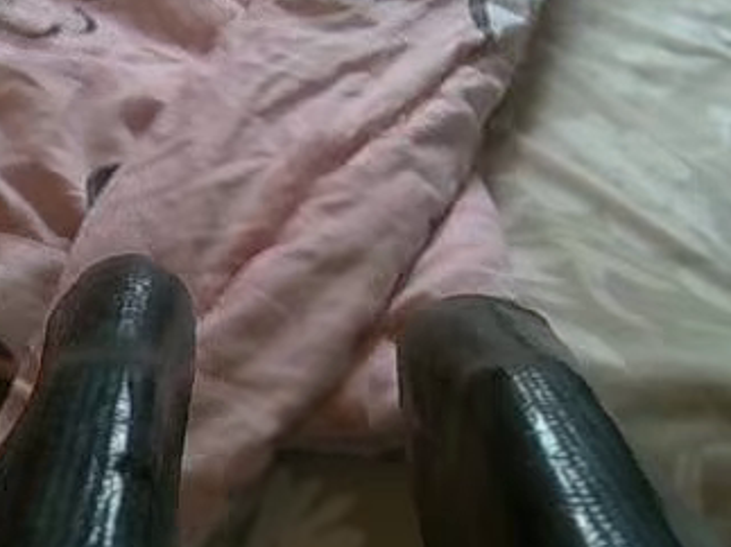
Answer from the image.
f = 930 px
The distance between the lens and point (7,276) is 29.7 centimeters.
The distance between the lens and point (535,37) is 58.4 centimeters.
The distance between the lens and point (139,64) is 39.3 centimeters.
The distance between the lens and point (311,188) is 34.4 centimeters.
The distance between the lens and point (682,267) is 44.7 centimeters.
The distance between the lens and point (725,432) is 38.8 centimeters.
